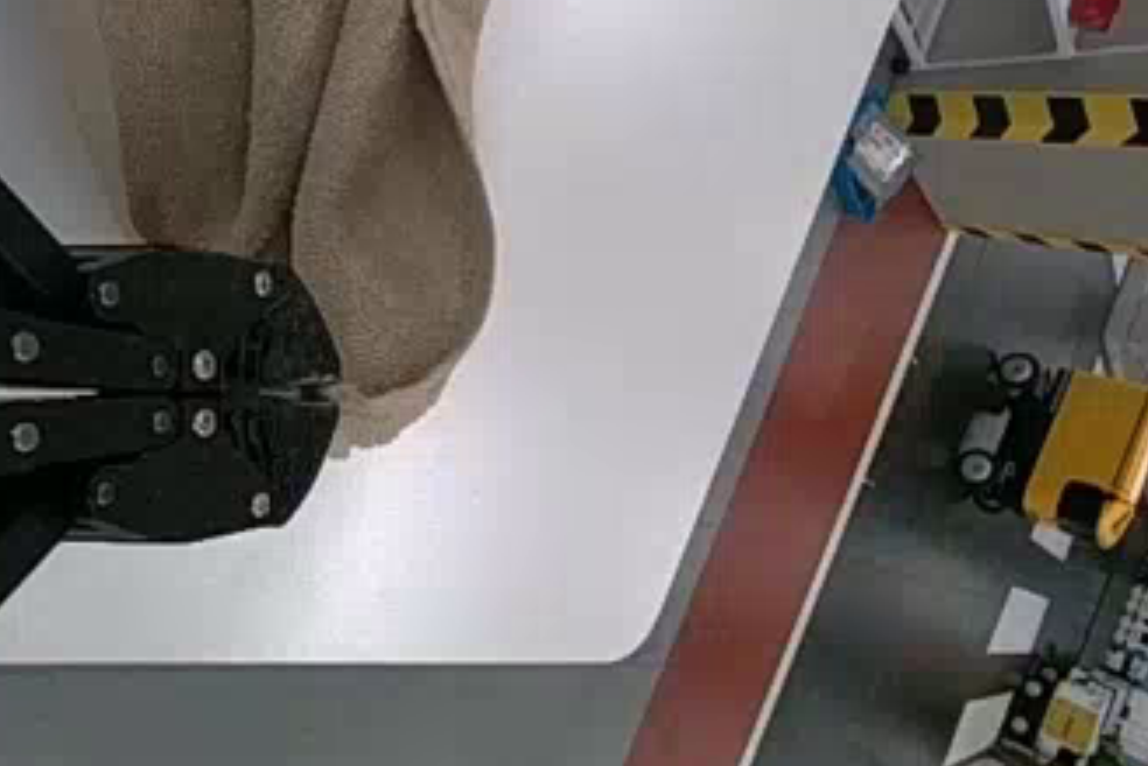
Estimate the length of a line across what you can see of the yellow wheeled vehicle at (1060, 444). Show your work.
Actual span ≈ 73.3 cm
Opposite edges: (1036, 518), (1084, 372)
Span in the image = √((1084 - 1036)² + (518 - 372)²) = 154 px
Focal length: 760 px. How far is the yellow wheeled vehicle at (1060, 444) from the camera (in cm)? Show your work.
Distance from the camera = focal length × actual span / span in the image = 760 × 73.3 / 154 = 361.7 cm
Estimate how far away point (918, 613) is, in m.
4.112
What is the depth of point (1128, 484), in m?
3.348
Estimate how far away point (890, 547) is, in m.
3.460
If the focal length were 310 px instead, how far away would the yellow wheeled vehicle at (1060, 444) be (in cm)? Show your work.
Distance from the camera = focal length × actual span / span in the image = 310 × 73.3 / 154 = 147.6 cm
